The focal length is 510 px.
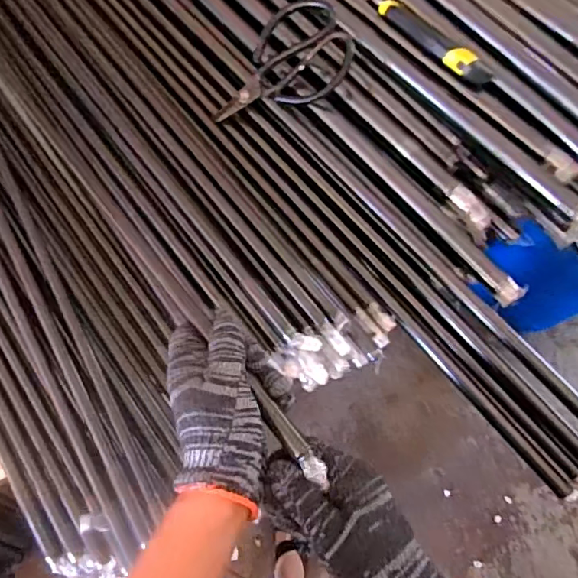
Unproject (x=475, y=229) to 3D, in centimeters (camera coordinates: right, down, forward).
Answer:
(18.8, -5.9, 55.2)

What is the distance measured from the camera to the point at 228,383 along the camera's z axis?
1.069 feet

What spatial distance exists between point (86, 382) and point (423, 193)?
1.275ft

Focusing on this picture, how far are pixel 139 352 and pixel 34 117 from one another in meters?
0.292

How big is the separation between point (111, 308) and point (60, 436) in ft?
0.423

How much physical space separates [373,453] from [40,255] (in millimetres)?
1100

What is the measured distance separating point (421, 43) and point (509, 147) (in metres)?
0.144

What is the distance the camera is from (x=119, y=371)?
45.8 cm

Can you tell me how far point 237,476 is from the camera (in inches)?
12.09

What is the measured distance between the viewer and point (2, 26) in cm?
56.9

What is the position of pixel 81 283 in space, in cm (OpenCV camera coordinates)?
(-20.7, -0.5, 48.5)

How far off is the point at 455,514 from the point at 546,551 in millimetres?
230

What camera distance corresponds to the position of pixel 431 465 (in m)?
1.300

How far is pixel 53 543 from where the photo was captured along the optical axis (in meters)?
0.406

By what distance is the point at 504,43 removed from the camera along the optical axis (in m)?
0.572

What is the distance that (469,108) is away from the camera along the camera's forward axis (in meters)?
0.574

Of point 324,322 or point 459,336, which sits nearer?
point 324,322

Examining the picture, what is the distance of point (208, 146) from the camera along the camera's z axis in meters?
0.561

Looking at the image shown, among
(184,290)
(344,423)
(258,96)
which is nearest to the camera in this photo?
(184,290)

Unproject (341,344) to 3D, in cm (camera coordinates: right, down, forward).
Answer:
(4.6, 5.3, 47.7)

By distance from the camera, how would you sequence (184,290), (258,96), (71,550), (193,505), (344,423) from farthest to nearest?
(344,423) → (258,96) → (184,290) → (71,550) → (193,505)

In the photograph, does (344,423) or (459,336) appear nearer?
(459,336)

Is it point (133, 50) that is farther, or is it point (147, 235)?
point (133, 50)
